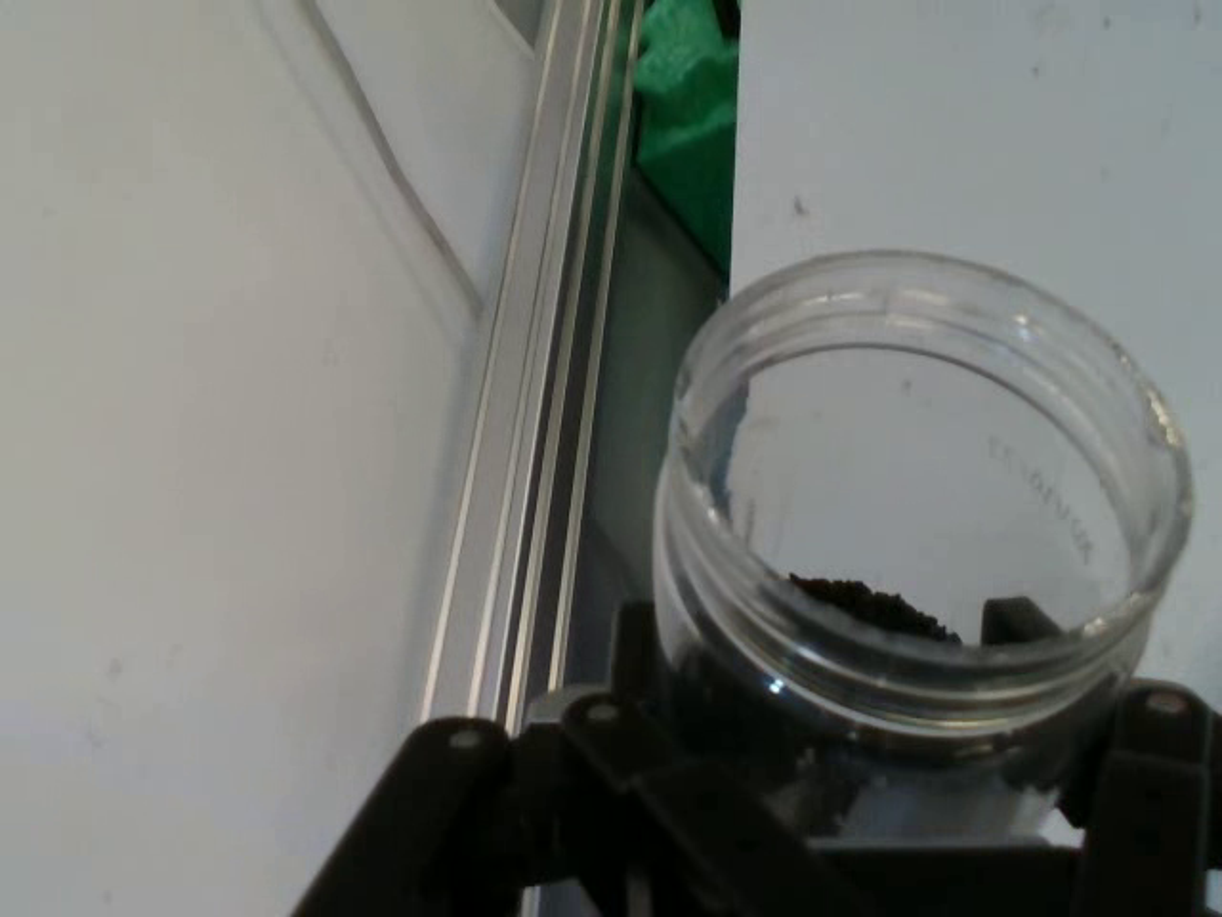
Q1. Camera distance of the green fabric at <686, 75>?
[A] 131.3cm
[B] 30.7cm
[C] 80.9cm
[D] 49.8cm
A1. C

